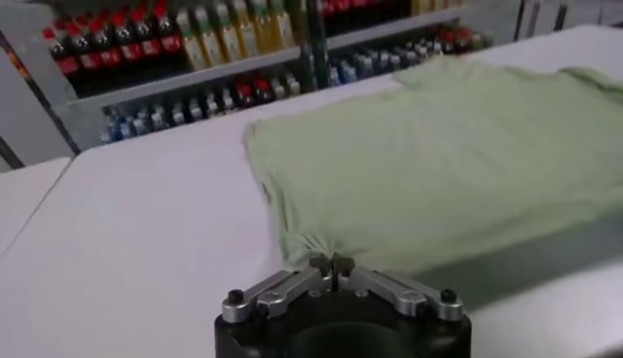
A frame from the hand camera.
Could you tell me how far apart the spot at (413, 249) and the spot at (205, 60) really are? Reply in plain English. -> About 1184 millimetres apart.
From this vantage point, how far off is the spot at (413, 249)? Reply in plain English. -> The camera is 316 millimetres from the spot at (413, 249).
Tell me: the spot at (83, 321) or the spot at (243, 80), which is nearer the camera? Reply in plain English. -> The spot at (83, 321) is nearer the lens.
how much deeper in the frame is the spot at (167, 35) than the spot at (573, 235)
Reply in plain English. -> Close to 836 millimetres.
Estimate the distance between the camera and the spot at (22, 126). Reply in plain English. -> That's 1661 millimetres.
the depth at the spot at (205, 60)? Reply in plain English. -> 1234 millimetres or so.
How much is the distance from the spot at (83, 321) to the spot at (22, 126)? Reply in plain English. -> It comes to 1921 millimetres.
